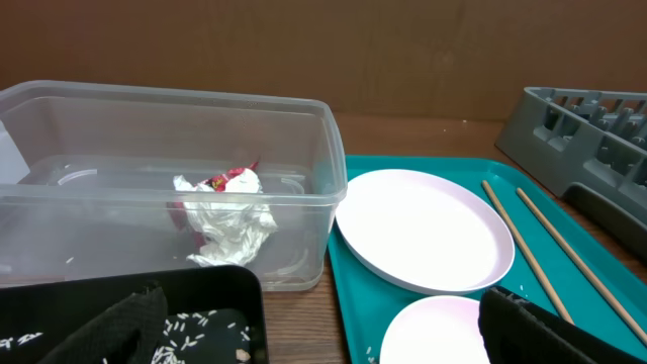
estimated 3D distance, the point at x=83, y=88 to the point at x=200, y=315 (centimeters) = 26.7
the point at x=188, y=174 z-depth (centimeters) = 39.5
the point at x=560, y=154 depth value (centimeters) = 45.7
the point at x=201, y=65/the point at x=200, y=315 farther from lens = point at x=201, y=65
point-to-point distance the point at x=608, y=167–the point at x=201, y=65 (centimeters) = 60.7
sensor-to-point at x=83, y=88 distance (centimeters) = 33.6
